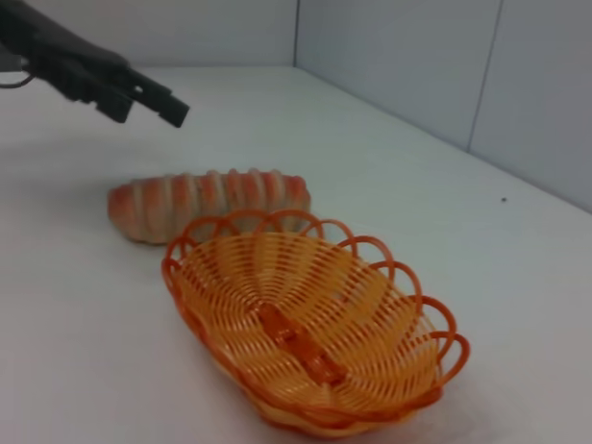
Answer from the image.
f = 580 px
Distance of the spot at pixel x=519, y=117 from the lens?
0.555 m
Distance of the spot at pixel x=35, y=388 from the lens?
0.276 m
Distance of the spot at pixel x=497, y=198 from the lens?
0.524 m
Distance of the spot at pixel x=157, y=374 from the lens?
0.290 m
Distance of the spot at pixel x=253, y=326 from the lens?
0.317 m
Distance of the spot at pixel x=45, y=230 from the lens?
0.410 m
